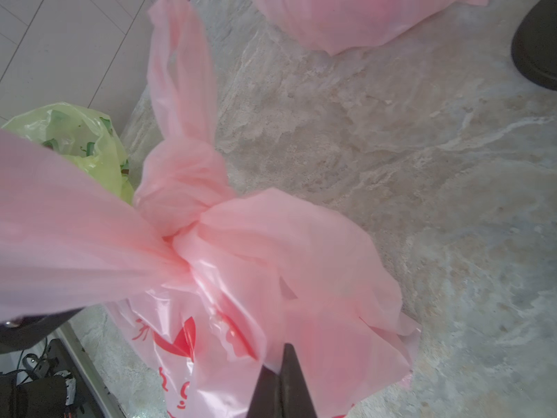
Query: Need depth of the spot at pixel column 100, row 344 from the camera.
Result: 0.411m
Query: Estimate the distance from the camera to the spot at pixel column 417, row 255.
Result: 0.245m
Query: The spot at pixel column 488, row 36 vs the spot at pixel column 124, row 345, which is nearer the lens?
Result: the spot at pixel column 488, row 36
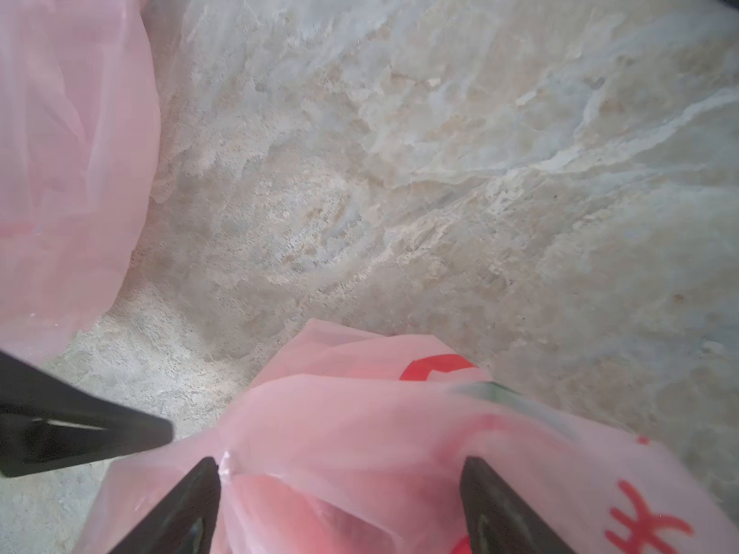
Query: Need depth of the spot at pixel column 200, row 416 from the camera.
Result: 0.218m
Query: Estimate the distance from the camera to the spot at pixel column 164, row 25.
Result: 0.322m
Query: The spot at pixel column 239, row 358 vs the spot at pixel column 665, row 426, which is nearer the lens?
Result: the spot at pixel column 665, row 426
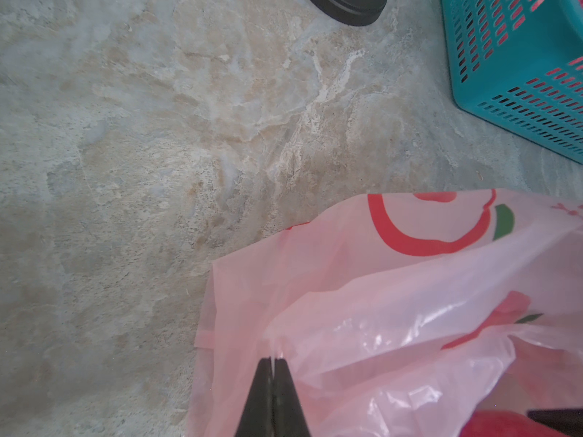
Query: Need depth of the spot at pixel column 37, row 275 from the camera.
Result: 0.115m
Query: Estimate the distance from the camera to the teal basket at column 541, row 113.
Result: 0.277m
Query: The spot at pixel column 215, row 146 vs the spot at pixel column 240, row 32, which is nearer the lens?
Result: the spot at pixel column 215, row 146
